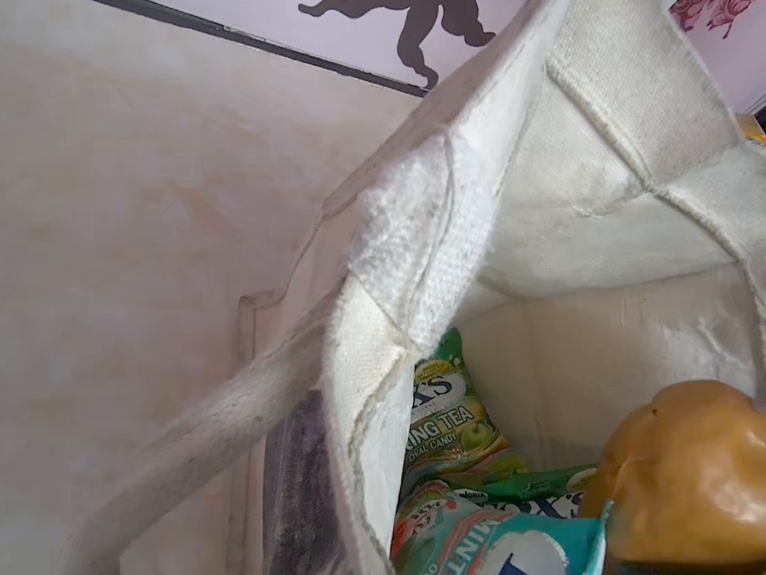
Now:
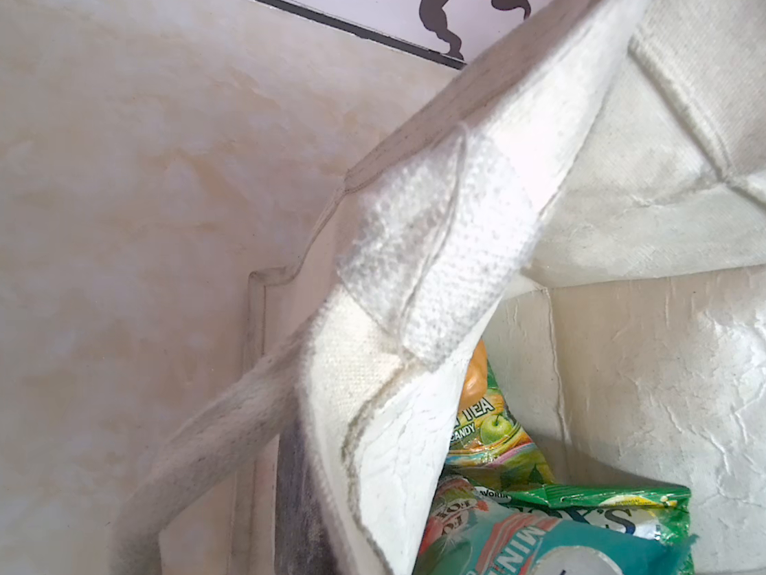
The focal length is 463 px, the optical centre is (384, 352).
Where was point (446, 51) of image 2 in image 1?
[424, 85]
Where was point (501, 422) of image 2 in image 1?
[481, 429]
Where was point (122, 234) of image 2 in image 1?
[118, 264]
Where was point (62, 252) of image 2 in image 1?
[62, 281]
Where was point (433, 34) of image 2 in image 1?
[411, 70]
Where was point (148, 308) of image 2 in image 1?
[144, 332]
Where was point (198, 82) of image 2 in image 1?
[189, 121]
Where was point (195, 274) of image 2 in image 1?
[188, 299]
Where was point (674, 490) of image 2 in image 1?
moved
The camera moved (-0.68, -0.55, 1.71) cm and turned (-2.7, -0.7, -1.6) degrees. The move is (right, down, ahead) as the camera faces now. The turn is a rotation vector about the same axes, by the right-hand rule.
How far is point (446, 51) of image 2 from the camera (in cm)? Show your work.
In image 1: (424, 85)
Lens distortion: small, but non-square pixels can throw off triangulation
Depth by eye ≈ 55.1 cm
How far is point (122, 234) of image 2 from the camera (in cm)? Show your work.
In image 1: (118, 264)
Lens distortion: small, but non-square pixels can throw off triangulation
Depth by eye ≈ 31.9 cm
